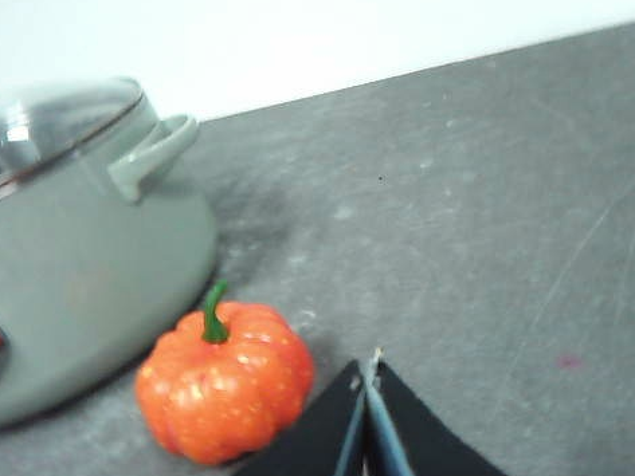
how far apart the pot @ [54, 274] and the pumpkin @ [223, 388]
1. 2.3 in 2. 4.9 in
2. 4.9 in
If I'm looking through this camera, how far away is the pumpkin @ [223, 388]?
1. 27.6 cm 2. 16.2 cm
1. 27.6 cm
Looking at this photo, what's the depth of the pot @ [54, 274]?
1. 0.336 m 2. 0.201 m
1. 0.336 m
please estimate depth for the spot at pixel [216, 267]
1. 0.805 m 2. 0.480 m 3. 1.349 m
2. 0.480 m
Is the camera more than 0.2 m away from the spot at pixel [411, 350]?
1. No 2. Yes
2. Yes
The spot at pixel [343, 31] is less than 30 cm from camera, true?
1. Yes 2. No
2. No
